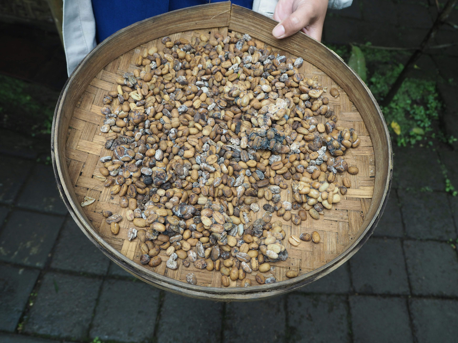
> What is the depth value of the paving stone at (379, 268) (metres)? Round it. Answer in a sentence.
Relative to the camera, the paving stone at (379, 268) sits at a depth of 1.46 m.
> Need depth of the surface at (213, 169) from the camera. Use metres. Round it. Answer in a sentence.
From the viewpoint of this photo, the surface at (213, 169) is 1.08 m away.
> Give the 3D distance separating the surface at (317, 237) and the paving stone at (379, 268). Use metres. Round it. Answer in a sentence.
The vector from the surface at (317, 237) to the paving stone at (379, 268) has a length of 0.55 m.
> I want to know how far the surface at (213, 169) is from the surface at (328, 60). Use metres. Round it. Answer in a sentence.
Measured in 3D, the distance from the surface at (213, 169) to the surface at (328, 60) is 0.41 m.
> How far away does the surface at (201, 150) sit from the point where this was shot (metres)? Round it. Answer in a sentence.
The picture puts the surface at (201, 150) at a depth of 1.11 m.
> The surface at (328, 60) — depth (metres)? Round it. Answer in a sentence.
From the lens, the surface at (328, 60) is about 1.15 m away.
> depth from camera for the surface at (317, 237)
Use metres. Round it. Answer in a sentence.
By my estimate, the surface at (317, 237) is 1.03 m from the camera.
